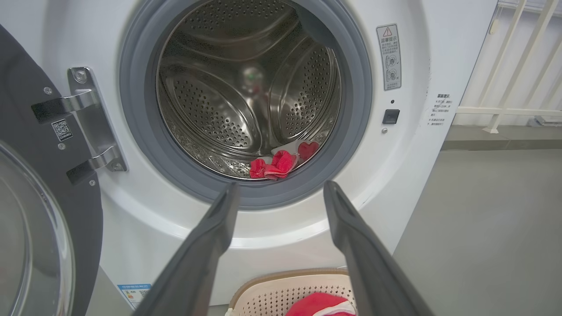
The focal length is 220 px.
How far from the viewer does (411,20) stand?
24.6 cm

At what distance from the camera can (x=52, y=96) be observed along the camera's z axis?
8.01 inches

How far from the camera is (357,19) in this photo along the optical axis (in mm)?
246

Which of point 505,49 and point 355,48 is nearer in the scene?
point 355,48

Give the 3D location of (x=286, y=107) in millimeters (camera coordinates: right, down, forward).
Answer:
(14, -126, 600)

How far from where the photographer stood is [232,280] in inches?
16.67

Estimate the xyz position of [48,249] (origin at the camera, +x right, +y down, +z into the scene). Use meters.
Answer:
(-0.233, 0.097, 0.200)

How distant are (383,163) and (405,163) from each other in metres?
0.031

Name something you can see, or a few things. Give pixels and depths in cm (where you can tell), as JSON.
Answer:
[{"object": "drum", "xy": [252, 82]}, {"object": "door hinge", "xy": [88, 127], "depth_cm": 24.6}]

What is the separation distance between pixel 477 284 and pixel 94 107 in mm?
895

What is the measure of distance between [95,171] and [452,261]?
85.6cm

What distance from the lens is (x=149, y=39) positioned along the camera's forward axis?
228 mm

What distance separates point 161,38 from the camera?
233 mm

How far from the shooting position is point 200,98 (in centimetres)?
54.7

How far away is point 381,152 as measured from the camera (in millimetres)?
342

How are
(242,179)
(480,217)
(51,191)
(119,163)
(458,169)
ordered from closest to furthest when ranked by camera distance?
(51,191) < (119,163) < (242,179) < (480,217) < (458,169)

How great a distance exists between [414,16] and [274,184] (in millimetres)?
308

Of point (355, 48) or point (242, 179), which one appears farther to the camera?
point (242, 179)
